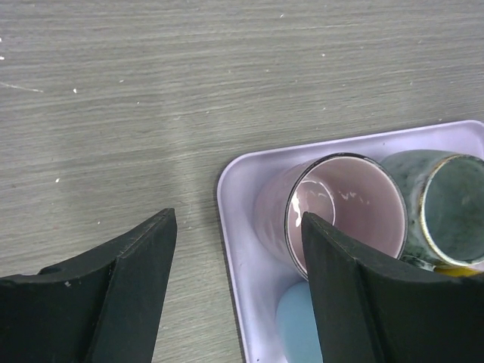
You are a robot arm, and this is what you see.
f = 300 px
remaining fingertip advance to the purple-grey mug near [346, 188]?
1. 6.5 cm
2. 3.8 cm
1
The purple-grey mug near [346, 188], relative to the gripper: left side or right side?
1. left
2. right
2
